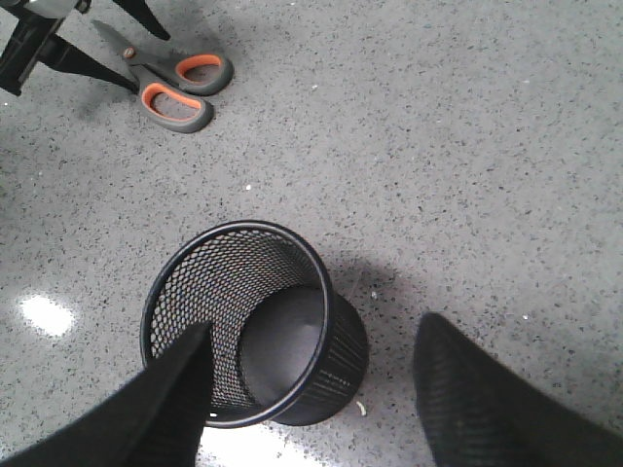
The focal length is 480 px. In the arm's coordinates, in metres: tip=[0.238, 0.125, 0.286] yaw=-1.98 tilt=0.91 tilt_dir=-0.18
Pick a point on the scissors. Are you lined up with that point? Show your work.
Scissors: at (159, 75)
Going straight down, the gripper lands at: (408, 426)
Offset right in the image ≈ -0.177 m
Offset up in the image ≈ 0.292 m
Image right, in the arm's axes = (cos(yaw), sin(yaw)) = (cos(-1.98), sin(-1.98)) = (-0.398, -0.917)
Image up, in the arm's axes = (-sin(yaw), cos(yaw)) = (0.917, -0.398)
Move = offset right * image right + offset up * image up = -0.177 * (-0.398, -0.917) + 0.292 * (0.917, -0.398) = (0.338, 0.046) m
Target = tip + move = (0.238, 0.125) + (0.338, 0.046) = (0.576, 0.171) m
Distance to move = sqrt(0.338^2 + 0.046^2) = 0.341 m
Lined up (within 0.02 m)? 0.341 >= 0.02, so no
